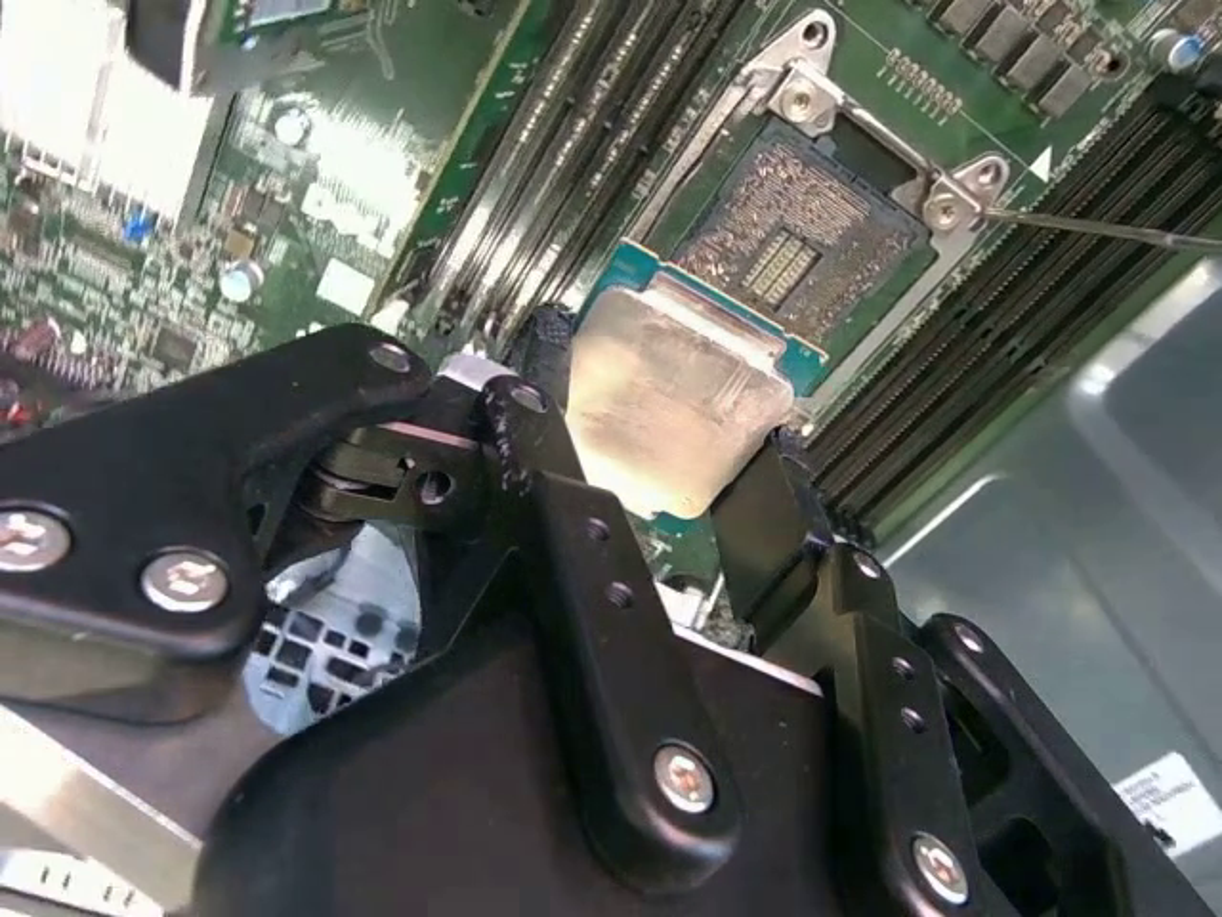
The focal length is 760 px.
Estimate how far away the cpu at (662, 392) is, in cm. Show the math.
Actual size ≈ 4.3 cm
Opposite edges: (572, 338), (757, 449)
Size in pixels = √((757 − 572)² + (449 − 338)²) = 216 px
Depth = focal length × actual size ÷ size in pixels = 760 × 4.3 ÷ 216 = 15.1 cm
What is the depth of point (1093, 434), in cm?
20.3
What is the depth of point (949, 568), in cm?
22.4
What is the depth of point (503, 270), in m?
0.200
